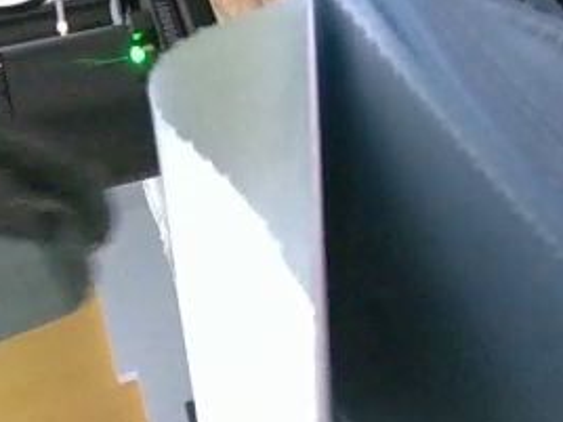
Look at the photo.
Query: In this picture, how far from the camera is the spot at (339,162)?
Result: 8.5 cm
Query: How do the spot at (318,64) and the spot at (28,99) compare, which is closer to the camera?
Result: the spot at (318,64)
Query: depth from camera for the spot at (290,22)
Result: 7.9 cm
